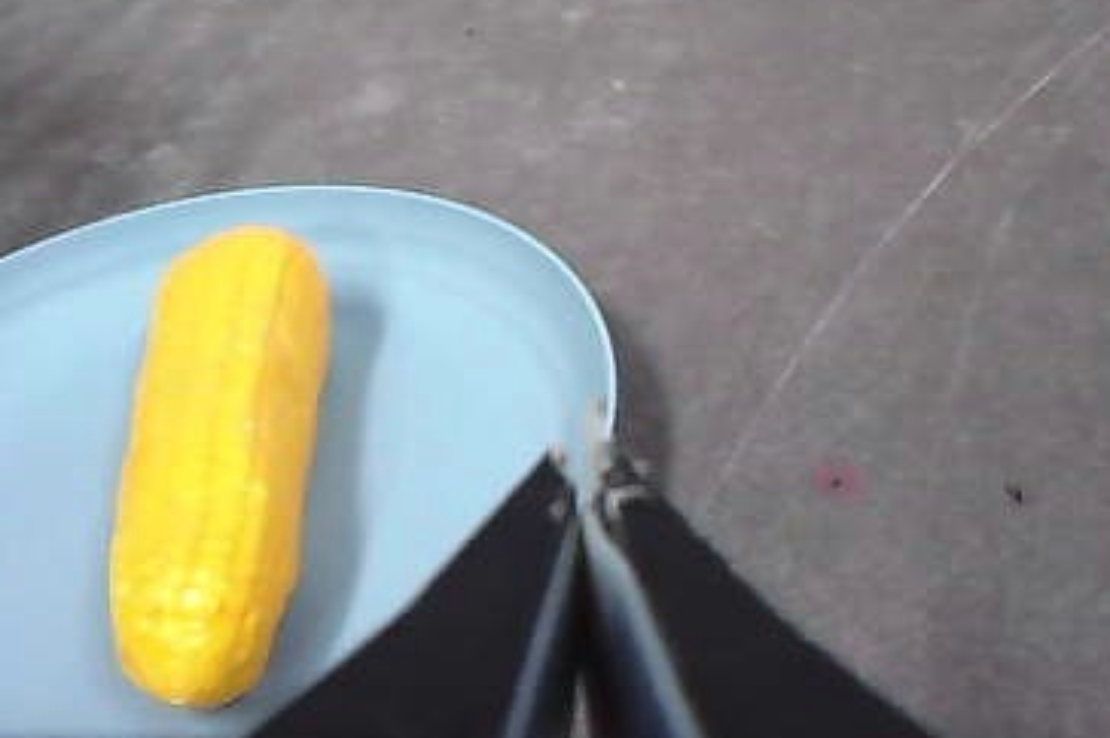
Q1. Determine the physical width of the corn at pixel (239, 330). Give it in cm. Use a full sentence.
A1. In reality, the corn at pixel (239, 330) is 3.6 cm wide.

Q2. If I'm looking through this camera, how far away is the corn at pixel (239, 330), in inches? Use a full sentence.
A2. In this image, the depth of the corn at pixel (239, 330) is roughly 12.0 in.

